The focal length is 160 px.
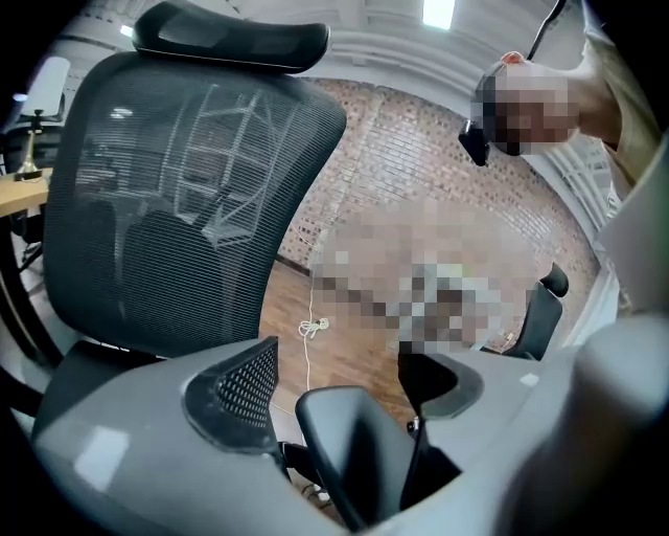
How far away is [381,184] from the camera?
143.8cm

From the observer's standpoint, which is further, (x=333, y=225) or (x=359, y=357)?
(x=333, y=225)

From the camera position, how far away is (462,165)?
1187mm

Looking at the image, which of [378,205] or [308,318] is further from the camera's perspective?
[378,205]

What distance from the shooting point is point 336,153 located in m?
1.45

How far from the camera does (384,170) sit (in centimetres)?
139.6

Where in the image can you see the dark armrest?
[361, 449]

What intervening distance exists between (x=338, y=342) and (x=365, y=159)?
5.449ft

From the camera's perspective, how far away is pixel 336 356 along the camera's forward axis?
3.048ft

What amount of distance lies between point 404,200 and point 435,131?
32.89 inches

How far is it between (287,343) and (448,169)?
6.669 ft

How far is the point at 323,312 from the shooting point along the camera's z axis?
1.30 metres

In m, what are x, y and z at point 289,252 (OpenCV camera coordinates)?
(-0.563, -0.105, 1.813)

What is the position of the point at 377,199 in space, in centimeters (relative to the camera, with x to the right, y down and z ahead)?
(40.6, -61.7, 147.8)

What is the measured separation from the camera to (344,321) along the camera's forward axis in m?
1.28

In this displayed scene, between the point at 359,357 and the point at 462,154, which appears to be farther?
the point at 462,154

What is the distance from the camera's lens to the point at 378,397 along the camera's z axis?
2.399ft

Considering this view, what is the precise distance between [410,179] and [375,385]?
172.2 centimetres
